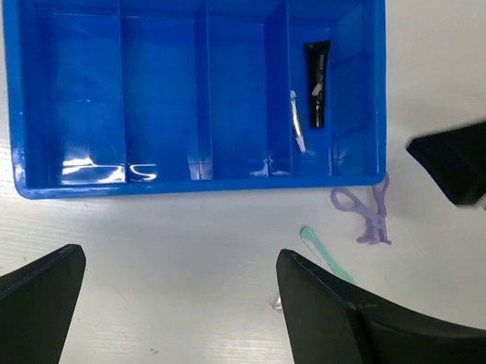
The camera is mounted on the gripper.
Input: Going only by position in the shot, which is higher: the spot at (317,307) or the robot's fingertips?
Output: The robot's fingertips
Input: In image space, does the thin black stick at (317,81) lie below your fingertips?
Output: No
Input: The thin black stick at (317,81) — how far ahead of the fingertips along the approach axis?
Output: About 29.7 cm
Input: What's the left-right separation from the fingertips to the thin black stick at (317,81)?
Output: Right by 14.6 cm
